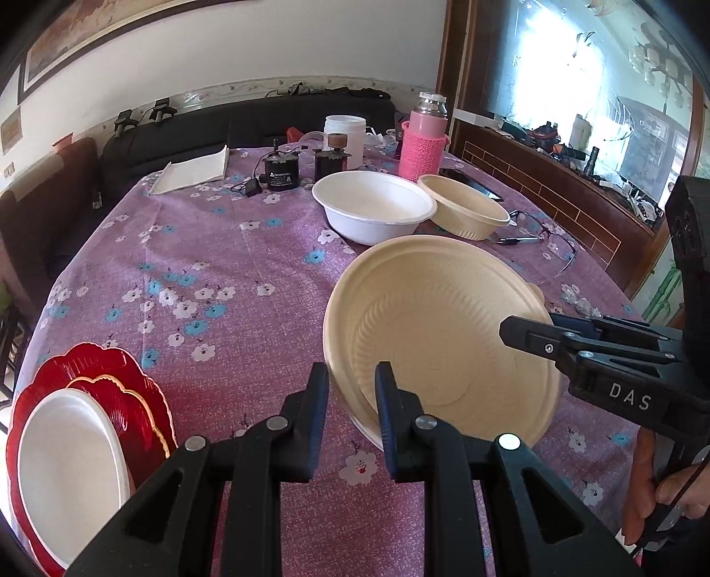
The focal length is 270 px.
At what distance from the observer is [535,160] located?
0.83 metres

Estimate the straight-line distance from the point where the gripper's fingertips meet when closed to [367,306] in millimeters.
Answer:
42

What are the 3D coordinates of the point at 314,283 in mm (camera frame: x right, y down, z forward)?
(-38, -14, 264)

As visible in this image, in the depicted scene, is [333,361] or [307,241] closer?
[333,361]

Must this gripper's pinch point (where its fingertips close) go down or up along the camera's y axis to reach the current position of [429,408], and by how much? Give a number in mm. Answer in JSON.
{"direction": "down", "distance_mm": 30}

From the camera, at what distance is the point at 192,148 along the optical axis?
1092 mm

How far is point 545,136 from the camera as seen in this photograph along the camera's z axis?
80.9 centimetres

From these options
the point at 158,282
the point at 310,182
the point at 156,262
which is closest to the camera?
the point at 158,282

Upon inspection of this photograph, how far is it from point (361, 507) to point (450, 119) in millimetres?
1802

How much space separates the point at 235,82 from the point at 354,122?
133.5 cm

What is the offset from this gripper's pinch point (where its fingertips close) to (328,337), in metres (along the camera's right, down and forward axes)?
(-0.011, -0.017, -0.008)

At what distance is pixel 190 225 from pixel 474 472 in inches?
16.21

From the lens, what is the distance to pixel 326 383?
105 millimetres

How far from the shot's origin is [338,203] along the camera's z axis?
341 millimetres

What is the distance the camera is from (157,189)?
1.418 feet

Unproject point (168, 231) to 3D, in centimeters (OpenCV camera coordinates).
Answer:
(-26.7, -9.7, 31.9)

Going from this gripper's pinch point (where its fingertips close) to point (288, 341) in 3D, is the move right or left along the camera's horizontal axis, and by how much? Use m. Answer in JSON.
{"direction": "left", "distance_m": 0.053}

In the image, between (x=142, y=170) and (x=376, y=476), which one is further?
(x=142, y=170)

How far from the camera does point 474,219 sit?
307 millimetres

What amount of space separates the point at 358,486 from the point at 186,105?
1.86 metres

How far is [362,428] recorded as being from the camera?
10.7cm

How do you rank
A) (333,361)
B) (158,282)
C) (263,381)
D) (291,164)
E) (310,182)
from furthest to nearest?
1. (310,182)
2. (291,164)
3. (158,282)
4. (263,381)
5. (333,361)

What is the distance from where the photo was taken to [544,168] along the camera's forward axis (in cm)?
80.7

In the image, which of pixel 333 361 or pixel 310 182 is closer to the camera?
pixel 333 361

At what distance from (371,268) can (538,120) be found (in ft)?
4.94

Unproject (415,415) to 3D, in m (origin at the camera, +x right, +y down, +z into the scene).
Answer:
(0.020, 0.039, 0.083)

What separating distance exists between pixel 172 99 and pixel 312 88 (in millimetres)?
863
